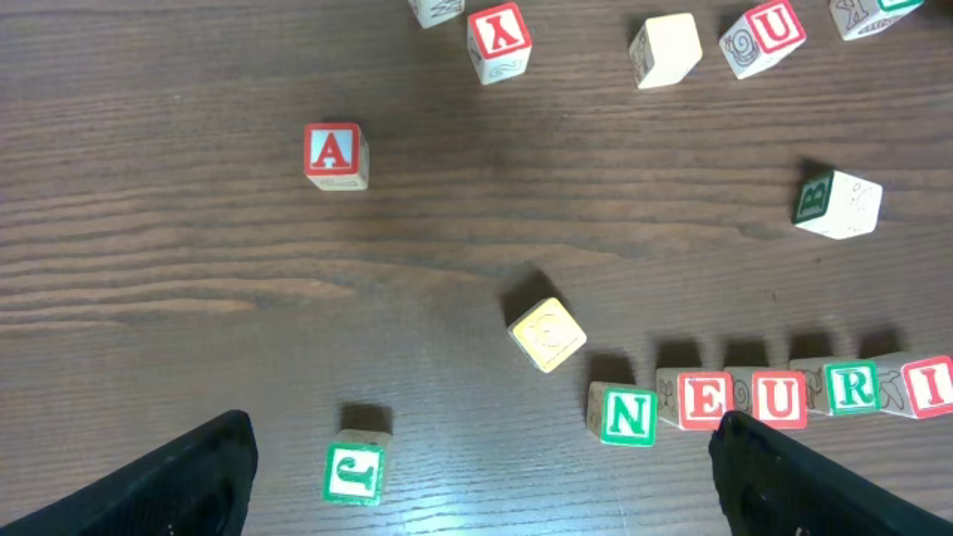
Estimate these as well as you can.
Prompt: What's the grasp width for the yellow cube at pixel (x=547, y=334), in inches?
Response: Roughly 1.3 inches.

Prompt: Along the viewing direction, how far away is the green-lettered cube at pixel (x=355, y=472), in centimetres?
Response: Looks like 24.8 centimetres.

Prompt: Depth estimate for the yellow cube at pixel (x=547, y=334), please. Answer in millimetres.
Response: 260 millimetres.

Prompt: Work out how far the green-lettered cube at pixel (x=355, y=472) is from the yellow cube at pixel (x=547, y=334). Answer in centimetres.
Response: I'd say 12.3 centimetres.

